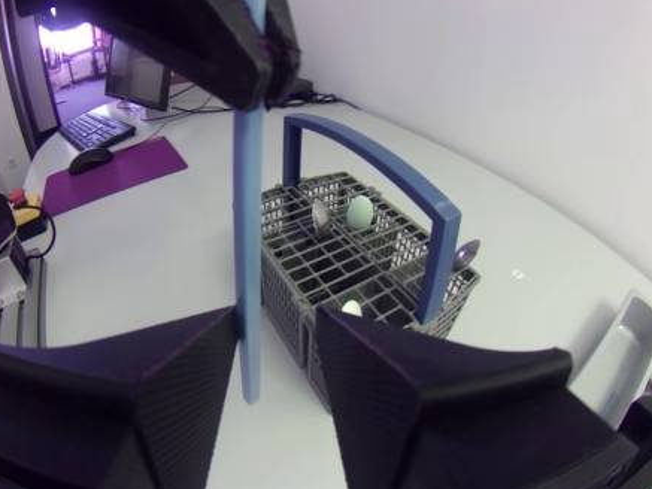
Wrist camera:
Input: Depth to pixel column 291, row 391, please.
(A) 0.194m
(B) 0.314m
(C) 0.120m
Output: (B)
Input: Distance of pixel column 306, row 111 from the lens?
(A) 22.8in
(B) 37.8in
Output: (B)
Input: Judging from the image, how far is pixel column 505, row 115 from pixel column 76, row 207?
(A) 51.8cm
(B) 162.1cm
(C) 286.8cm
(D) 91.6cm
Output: (D)
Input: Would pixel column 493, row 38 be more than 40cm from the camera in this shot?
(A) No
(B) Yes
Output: (B)
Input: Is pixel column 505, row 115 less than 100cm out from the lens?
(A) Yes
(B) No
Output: (A)
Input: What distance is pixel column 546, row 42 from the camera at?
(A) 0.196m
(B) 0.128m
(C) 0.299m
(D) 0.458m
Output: (D)
